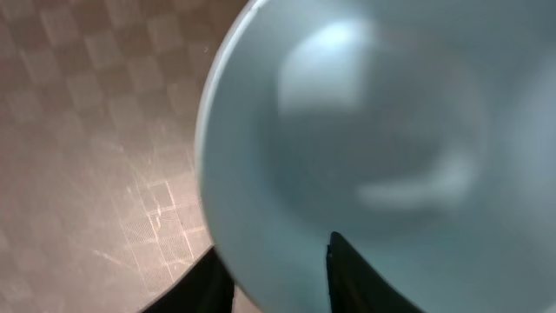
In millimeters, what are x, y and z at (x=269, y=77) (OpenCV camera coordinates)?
(-2, -27, 100)

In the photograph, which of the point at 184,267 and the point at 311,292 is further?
the point at 184,267

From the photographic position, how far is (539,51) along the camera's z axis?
0.096m

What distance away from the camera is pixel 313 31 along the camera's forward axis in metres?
0.102

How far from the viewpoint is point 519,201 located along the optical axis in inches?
4.12

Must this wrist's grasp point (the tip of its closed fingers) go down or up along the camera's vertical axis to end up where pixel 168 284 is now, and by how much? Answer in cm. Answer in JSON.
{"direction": "down", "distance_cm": 2.5}

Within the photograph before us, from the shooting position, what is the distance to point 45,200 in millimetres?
119

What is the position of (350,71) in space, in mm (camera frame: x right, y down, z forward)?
(29, -32, 108)

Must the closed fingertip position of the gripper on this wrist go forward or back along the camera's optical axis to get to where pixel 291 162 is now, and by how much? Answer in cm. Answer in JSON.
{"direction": "forward", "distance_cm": 1.7}

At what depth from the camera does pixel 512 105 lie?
0.346 ft

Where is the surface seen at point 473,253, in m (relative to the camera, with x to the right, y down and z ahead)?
(0.074, 0.037, 0.104)

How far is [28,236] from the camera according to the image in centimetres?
12.2

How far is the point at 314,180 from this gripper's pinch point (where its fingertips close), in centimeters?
3.6

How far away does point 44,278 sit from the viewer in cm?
12.5

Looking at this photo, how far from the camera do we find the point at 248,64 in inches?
3.32

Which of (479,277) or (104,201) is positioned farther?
(104,201)

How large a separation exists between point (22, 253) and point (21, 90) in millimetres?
71

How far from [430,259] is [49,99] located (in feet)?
0.534

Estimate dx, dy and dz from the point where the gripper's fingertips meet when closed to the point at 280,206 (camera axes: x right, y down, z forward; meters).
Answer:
(0.002, -0.016, 0.012)

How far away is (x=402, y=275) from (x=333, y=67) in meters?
0.083

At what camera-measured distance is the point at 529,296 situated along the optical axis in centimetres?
9.1

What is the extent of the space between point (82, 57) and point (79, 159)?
41mm

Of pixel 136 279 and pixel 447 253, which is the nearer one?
pixel 447 253
